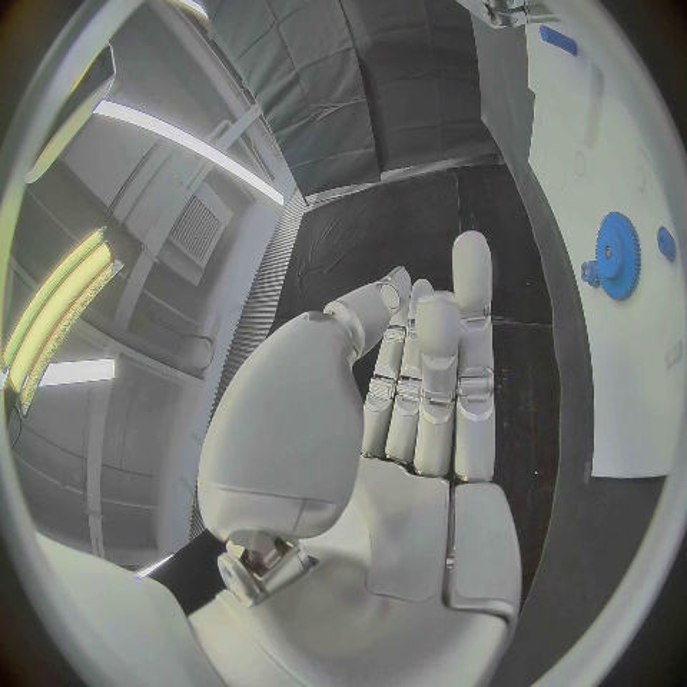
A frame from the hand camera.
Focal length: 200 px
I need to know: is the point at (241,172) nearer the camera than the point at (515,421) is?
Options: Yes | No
No
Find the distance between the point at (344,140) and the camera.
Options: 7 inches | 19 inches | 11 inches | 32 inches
32 inches
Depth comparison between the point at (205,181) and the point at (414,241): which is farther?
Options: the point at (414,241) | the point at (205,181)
the point at (205,181)
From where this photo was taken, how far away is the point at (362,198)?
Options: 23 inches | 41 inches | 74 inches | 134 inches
41 inches
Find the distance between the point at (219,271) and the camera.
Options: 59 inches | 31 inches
59 inches
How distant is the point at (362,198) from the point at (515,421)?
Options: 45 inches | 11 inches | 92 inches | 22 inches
45 inches
